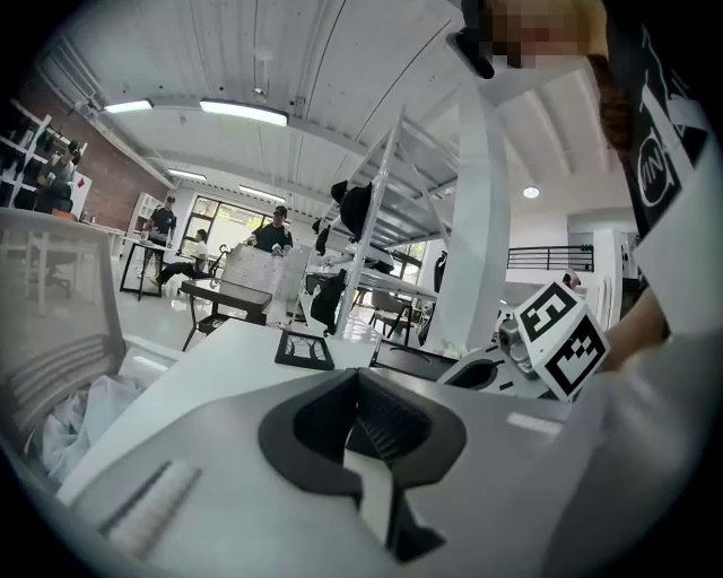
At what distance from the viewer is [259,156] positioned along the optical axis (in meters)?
2.666

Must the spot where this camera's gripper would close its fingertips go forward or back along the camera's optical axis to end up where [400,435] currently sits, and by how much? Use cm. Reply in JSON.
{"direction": "back", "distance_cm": 4.6}

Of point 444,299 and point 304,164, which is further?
point 304,164

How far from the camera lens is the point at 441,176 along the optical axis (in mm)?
1059

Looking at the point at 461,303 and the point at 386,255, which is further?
the point at 386,255

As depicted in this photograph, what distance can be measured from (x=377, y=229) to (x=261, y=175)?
372.6cm

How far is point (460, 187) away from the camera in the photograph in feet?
2.630

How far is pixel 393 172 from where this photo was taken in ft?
3.855

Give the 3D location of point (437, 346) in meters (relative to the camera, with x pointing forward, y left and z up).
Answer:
(0.719, -0.371, -0.280)

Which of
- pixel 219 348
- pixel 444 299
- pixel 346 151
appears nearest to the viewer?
pixel 219 348

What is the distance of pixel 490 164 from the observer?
638mm

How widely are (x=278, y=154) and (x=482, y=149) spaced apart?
133.65 inches

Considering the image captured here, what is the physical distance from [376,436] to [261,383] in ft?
0.715

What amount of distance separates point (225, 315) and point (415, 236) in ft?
6.096

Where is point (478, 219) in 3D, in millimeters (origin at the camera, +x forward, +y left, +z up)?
(671, -568, 310)

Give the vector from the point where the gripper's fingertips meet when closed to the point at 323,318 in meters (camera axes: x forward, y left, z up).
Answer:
(0.552, 0.142, -0.080)

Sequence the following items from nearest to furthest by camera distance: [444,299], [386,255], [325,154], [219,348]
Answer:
[219,348] → [444,299] → [386,255] → [325,154]

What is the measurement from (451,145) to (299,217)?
14.533 feet

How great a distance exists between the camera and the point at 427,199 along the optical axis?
79.5 centimetres

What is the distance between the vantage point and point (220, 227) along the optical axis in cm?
398.4

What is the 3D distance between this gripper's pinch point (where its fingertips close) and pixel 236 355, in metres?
0.280

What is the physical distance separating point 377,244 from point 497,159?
126.7cm

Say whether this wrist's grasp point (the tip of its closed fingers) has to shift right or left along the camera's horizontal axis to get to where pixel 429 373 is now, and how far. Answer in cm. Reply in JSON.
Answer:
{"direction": "right", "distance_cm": 11.3}

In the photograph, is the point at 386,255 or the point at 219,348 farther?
the point at 386,255

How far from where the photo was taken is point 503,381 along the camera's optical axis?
0.125 meters

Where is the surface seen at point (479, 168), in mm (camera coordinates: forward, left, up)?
(686, -652, 624)

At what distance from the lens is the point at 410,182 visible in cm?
124.1
